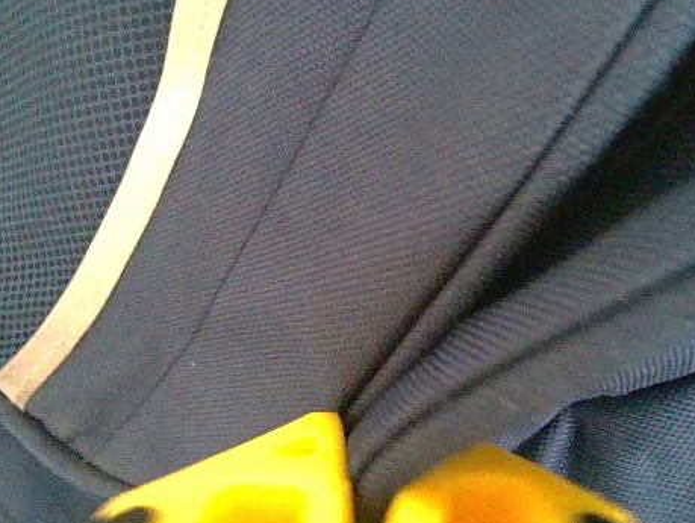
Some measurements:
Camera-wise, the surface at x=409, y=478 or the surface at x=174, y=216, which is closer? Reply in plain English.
The surface at x=409, y=478 is closest.
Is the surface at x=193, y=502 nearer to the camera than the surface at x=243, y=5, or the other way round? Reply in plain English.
Looks like the surface at x=193, y=502.
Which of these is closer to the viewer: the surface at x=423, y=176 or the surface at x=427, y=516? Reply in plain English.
That's the surface at x=427, y=516.
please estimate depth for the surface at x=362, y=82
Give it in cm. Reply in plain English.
The surface at x=362, y=82 sits about 9.2 centimeters away.
